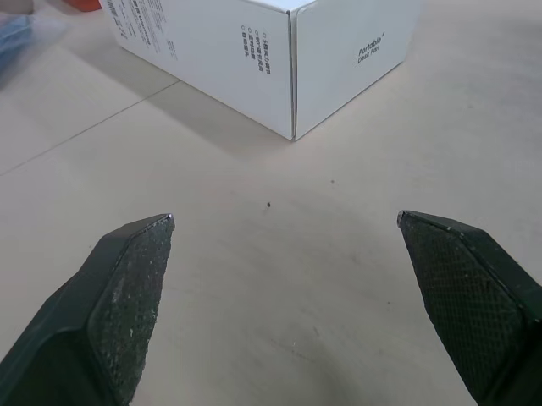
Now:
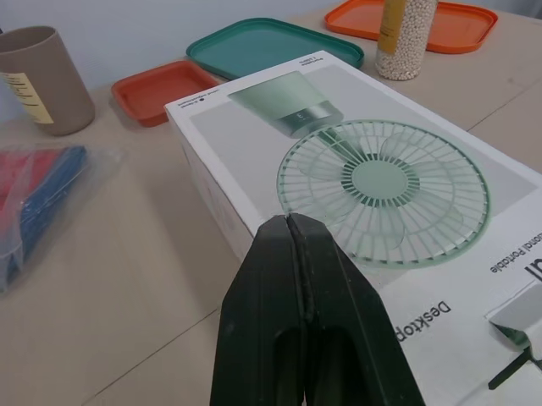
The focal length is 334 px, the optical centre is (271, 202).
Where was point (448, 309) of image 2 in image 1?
out of view
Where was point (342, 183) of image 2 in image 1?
out of view
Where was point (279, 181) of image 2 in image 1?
out of view
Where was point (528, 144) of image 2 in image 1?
out of view
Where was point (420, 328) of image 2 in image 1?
out of view
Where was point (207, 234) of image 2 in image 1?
[145, 57]
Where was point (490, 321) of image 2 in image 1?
out of view
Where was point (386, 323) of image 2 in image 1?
on the gripper
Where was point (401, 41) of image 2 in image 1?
out of view
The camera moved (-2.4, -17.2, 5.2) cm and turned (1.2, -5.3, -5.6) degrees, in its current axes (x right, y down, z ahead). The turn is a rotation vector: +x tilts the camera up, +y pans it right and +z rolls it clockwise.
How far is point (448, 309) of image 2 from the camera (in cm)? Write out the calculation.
Same point in image 1: out of view, so can't triangulate
Estimated depth ≈ 13.6 cm
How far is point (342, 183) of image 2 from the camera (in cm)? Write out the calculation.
Same point in image 1: out of view, so can't triangulate
Estimated depth ≈ 18.8 cm
